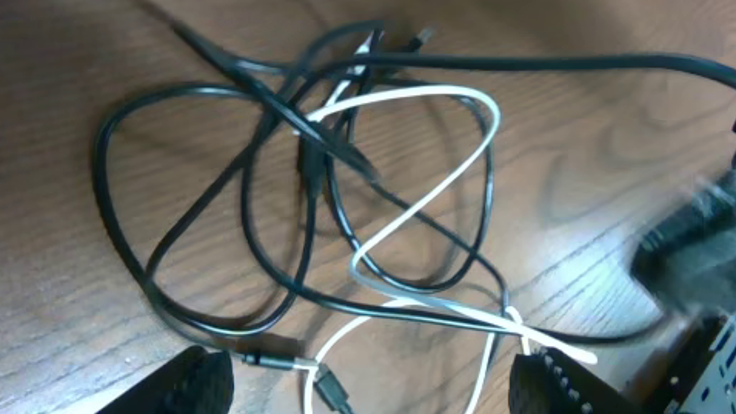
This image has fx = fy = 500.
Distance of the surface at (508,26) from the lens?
34.0 cm
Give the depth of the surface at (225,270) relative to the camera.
21.4 cm
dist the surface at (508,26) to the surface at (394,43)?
10.6 cm
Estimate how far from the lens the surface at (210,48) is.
21.9 cm
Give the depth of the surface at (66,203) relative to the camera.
18.3 cm
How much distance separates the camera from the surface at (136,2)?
20.4 cm
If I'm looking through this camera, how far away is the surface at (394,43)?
28.0 cm
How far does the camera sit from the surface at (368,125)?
26.4 cm
